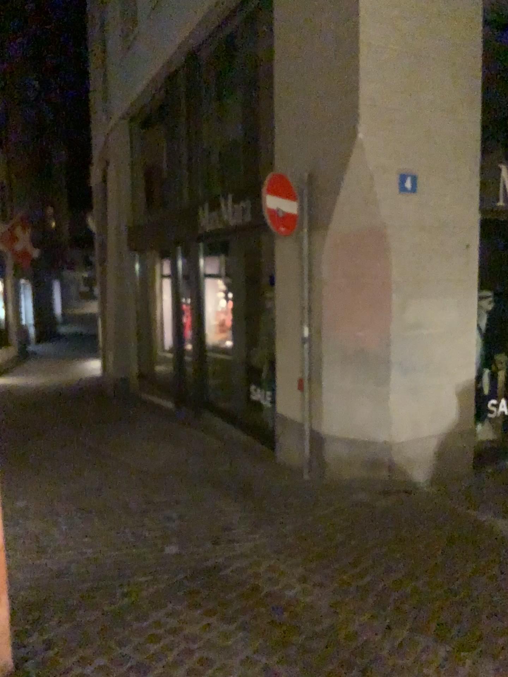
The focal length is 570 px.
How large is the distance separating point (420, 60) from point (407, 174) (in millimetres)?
872

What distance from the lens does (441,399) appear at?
4.89 metres

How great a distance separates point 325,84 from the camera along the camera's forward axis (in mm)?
4562

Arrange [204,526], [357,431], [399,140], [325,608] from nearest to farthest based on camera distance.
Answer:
[325,608] → [204,526] → [399,140] → [357,431]

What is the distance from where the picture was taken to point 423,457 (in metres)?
4.79

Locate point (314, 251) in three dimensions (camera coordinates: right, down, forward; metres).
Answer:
(0.53, -0.68, 4.88)

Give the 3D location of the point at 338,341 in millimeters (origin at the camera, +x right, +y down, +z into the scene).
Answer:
(727, 86, 4848)

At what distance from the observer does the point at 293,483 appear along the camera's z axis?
4863 millimetres

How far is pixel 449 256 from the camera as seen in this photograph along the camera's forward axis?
4.83 metres

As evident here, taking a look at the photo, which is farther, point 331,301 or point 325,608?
point 331,301

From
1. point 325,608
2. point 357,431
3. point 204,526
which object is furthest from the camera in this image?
point 357,431

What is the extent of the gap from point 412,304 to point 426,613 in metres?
2.50

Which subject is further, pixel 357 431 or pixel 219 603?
pixel 357 431

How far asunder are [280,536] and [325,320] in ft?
6.18

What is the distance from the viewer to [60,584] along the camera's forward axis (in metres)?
3.17

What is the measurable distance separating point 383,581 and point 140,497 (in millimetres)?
2199

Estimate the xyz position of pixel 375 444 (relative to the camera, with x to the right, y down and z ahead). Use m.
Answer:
(1.02, 0.94, 4.75)

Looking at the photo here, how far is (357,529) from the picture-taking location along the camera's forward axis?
3.92 metres

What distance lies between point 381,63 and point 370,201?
103 centimetres

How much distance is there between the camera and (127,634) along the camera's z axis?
2.69 meters

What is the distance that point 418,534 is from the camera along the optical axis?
3.86 metres

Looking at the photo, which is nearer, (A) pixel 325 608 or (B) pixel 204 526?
(A) pixel 325 608

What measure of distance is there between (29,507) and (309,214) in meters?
3.34
